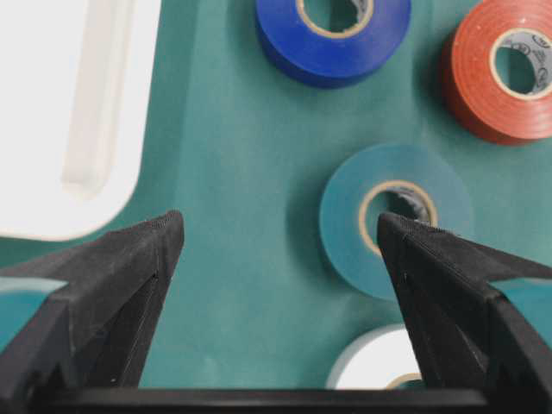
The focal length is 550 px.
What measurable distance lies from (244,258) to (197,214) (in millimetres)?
31

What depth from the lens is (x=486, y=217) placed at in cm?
27.4

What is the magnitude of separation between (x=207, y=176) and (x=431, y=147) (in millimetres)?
113

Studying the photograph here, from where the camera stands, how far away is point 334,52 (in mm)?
258

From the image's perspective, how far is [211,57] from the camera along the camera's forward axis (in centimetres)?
27.0

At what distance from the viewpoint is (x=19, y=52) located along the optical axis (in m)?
0.259

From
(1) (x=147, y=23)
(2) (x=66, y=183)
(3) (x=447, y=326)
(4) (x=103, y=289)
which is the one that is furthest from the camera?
(2) (x=66, y=183)

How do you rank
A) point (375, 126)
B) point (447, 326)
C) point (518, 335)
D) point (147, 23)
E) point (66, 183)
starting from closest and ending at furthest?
point (518, 335) → point (447, 326) → point (147, 23) → point (66, 183) → point (375, 126)

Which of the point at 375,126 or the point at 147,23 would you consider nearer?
the point at 147,23

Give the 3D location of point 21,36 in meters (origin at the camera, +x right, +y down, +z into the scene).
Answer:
(-0.116, -0.079, 0.260)

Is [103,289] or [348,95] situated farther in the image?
[348,95]

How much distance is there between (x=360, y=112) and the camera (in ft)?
0.901

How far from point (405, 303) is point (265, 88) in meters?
0.157

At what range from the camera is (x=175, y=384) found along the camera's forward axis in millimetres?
250

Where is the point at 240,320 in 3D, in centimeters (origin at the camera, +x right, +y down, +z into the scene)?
(-1.2, 5.5, 25.6)

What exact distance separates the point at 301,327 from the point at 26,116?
16.2 cm

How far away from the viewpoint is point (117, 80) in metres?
0.257

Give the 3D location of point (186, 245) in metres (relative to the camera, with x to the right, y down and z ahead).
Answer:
(-0.037, 0.020, 0.257)

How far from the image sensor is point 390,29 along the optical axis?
26.1 cm

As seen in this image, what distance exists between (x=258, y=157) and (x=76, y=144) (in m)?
0.086

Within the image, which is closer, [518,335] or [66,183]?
[518,335]

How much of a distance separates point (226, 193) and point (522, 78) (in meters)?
0.166

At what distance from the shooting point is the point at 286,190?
0.873 ft
